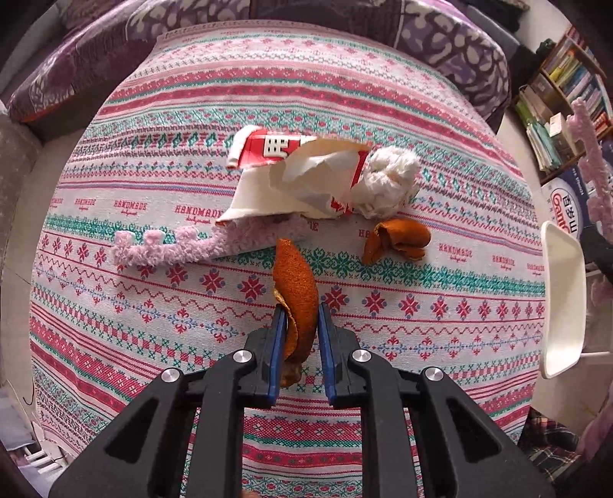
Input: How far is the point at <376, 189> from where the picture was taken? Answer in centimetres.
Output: ~14.7 centimetres
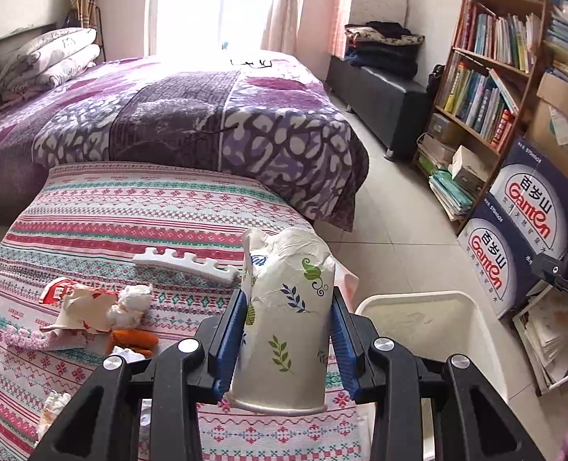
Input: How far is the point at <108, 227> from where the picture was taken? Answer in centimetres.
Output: ~32.7 centimetres
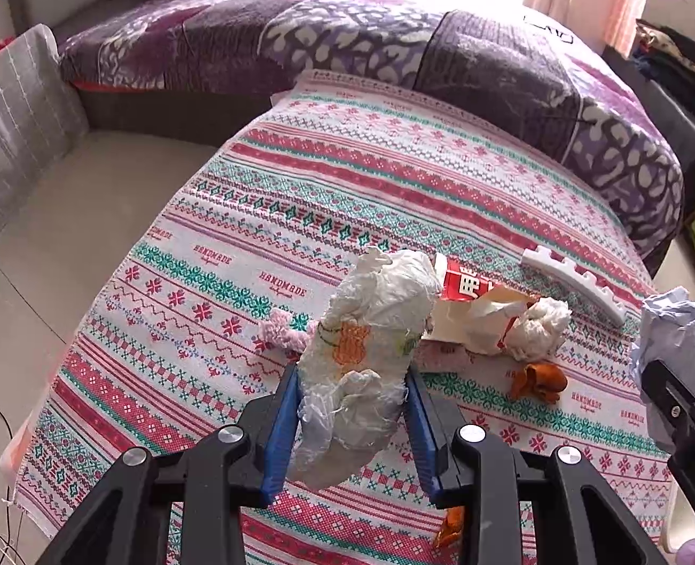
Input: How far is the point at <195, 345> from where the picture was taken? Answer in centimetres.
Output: ~22.8 centimetres
